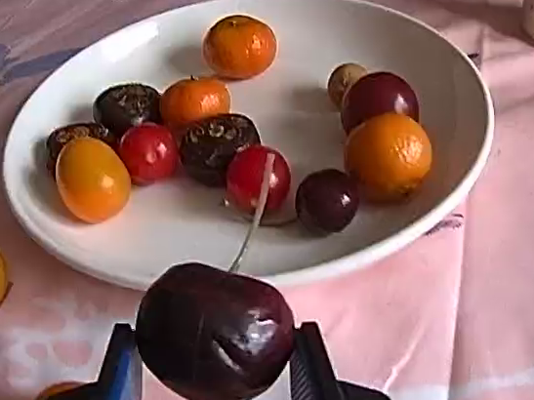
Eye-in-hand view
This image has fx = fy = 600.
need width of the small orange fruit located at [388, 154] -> 0.036 metres.
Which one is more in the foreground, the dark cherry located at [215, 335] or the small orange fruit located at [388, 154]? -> The dark cherry.
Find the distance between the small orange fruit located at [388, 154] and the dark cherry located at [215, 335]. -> 0.166 metres.
